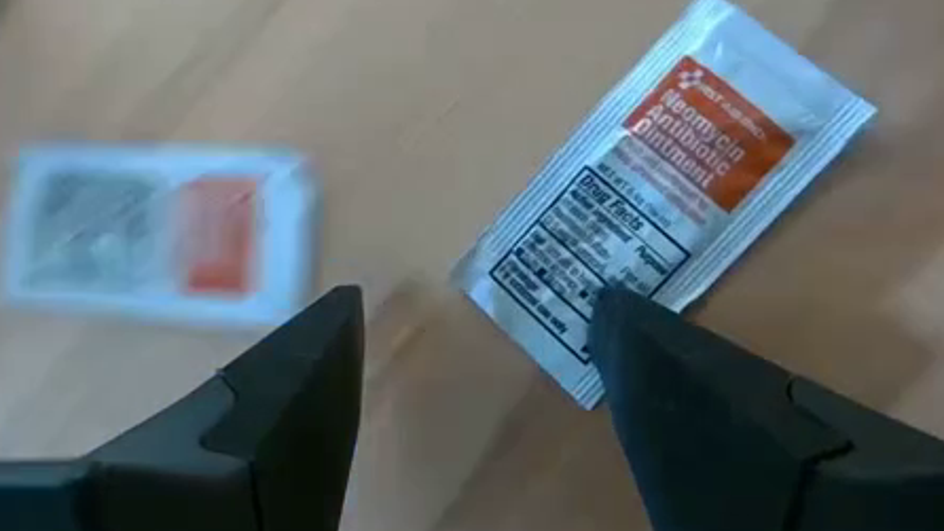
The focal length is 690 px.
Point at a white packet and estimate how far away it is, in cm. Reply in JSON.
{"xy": [705, 142], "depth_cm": 10.6}
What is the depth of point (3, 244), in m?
0.135
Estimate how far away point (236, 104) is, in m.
0.126
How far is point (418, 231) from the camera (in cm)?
11.7
